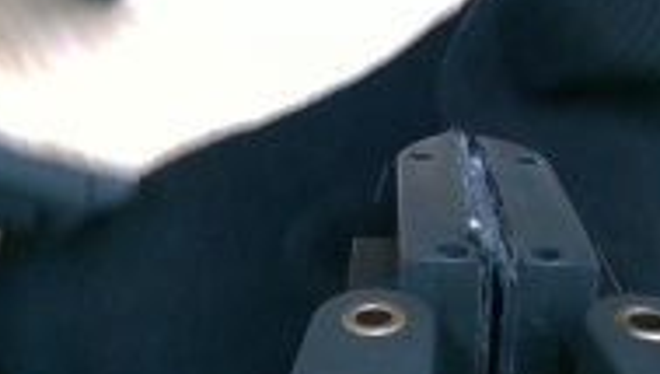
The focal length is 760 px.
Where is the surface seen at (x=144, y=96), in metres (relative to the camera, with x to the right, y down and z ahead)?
(-0.047, -0.024, 0.202)

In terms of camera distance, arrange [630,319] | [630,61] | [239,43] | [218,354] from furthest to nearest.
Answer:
[239,43]
[630,61]
[218,354]
[630,319]

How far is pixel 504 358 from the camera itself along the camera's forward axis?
0.082 meters

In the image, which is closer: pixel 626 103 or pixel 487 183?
pixel 487 183

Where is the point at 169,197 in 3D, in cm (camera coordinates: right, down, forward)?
(-3.7, 0.2, 18.3)

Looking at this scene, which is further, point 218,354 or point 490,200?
point 218,354

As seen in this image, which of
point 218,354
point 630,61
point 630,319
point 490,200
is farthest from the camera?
point 630,61

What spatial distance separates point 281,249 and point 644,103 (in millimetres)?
101

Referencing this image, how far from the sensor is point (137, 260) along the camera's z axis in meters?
0.174

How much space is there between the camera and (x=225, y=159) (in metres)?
0.189

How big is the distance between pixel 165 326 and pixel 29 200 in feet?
0.125

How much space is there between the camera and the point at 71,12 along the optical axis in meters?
0.216

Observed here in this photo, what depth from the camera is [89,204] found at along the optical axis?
0.532 feet

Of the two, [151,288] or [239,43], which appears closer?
[151,288]

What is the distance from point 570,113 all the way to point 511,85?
0.017 m

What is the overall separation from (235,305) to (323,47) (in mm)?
78

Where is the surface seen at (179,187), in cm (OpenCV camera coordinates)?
(-3.5, 0.0, 18.5)

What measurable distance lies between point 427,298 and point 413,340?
12 millimetres

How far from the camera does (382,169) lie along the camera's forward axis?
0.606 ft

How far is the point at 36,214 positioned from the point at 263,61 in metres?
0.073

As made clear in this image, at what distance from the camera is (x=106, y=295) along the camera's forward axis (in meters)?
0.170

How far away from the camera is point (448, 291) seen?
0.263 ft

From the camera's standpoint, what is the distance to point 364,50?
0.685ft
